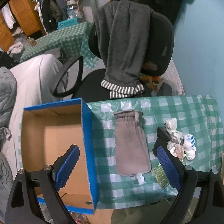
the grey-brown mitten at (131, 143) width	95 mm.
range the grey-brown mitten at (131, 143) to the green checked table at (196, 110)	315 mm.
